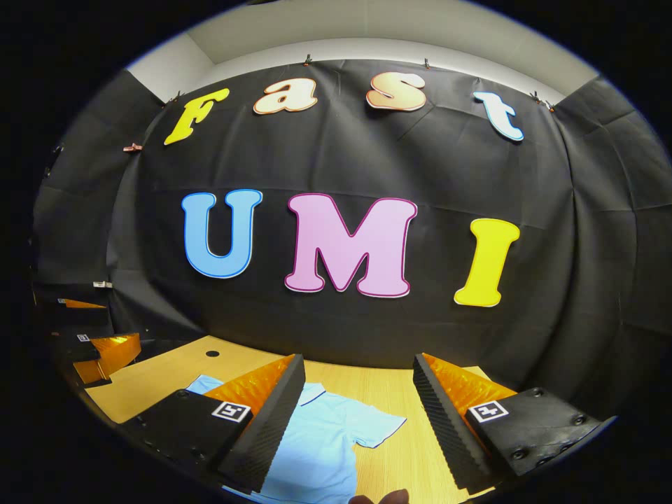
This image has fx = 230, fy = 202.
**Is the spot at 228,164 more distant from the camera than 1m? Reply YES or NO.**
NO

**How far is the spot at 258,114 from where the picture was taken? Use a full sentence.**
The z-distance from the camera to the spot at 258,114 is 0.611m.

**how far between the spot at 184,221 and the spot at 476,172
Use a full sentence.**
The actual distance between the spot at 184,221 and the spot at 476,172 is close to 0.941m.

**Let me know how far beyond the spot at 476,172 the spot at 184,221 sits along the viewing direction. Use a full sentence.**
The spot at 184,221 is farther from the camera than the spot at 476,172 by 0.094m.

